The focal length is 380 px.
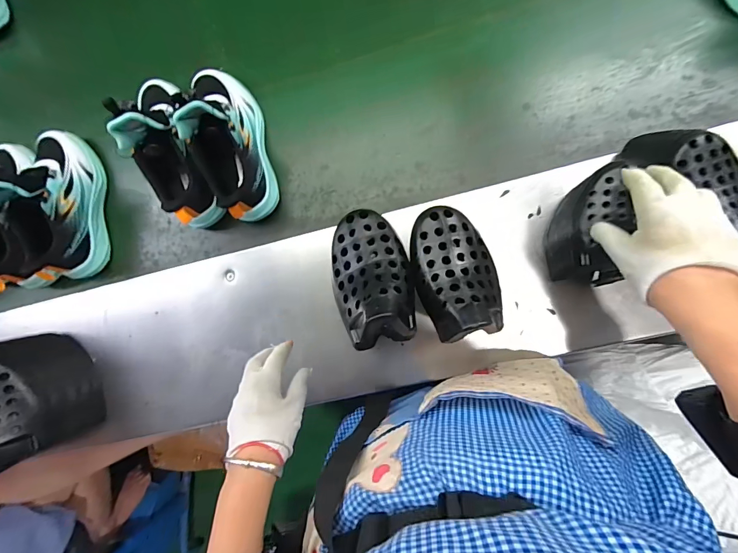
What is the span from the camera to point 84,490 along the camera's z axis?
0.831m

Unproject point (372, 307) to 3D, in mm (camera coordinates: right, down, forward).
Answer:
(3, 27, 320)

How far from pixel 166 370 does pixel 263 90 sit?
448 mm

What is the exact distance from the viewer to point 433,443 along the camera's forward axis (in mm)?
310

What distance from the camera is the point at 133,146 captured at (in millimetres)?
497

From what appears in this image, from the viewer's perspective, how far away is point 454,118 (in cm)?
54.3

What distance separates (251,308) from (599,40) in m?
0.606

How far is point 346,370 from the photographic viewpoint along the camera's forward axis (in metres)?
0.558

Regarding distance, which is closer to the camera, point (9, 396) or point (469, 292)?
point (469, 292)

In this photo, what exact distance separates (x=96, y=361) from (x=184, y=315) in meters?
0.159

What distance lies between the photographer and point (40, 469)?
2.390 feet

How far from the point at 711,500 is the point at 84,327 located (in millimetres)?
916

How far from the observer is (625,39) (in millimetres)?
508

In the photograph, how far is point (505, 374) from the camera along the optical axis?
16.87 inches

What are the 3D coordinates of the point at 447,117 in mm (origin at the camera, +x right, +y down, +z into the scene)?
(111, -227, 544)

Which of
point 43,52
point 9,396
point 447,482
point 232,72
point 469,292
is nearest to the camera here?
point 447,482

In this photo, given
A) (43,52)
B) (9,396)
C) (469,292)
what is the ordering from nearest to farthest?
(469,292) → (9,396) → (43,52)

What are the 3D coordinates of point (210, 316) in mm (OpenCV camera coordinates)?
(-232, 59, 558)

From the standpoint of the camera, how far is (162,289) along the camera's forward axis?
1.867 feet

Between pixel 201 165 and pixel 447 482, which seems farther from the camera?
pixel 201 165

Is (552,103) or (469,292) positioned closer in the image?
(469,292)

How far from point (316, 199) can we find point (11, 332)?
505 mm

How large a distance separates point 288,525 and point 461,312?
27.0 centimetres
